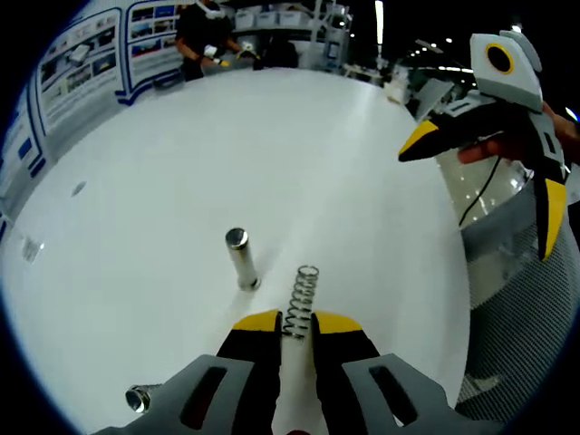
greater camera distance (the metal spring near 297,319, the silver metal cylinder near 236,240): metal spring
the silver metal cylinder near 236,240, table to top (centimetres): 5.8
